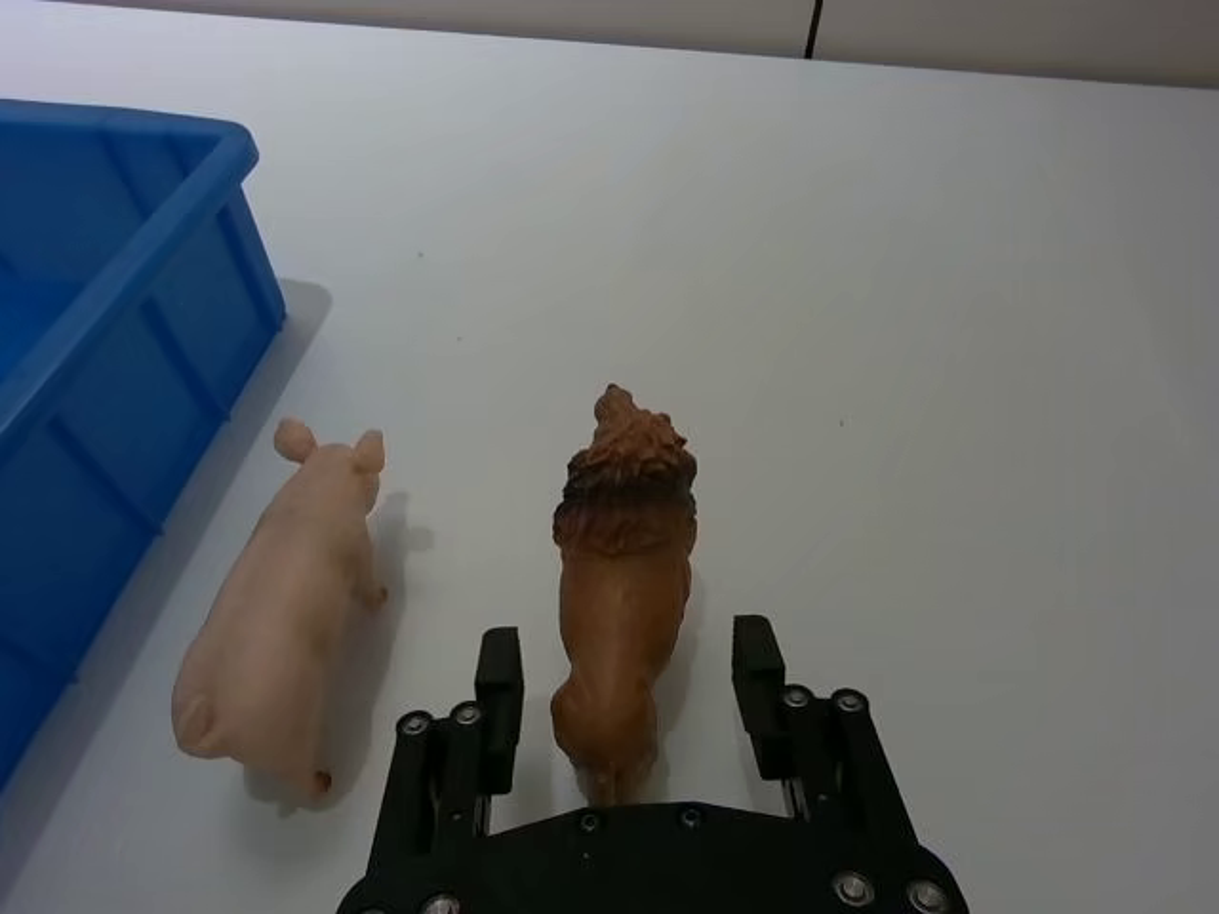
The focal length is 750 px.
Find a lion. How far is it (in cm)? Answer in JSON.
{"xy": [627, 591], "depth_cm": 16.4}
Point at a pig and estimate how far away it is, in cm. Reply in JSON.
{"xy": [286, 612], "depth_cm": 16.5}
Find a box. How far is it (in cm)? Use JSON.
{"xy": [117, 362], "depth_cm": 20.0}
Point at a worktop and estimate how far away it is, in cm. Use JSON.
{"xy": [951, 381], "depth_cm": 27.7}
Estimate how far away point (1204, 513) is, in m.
0.239
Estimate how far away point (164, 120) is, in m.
0.246
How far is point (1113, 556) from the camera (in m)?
0.229
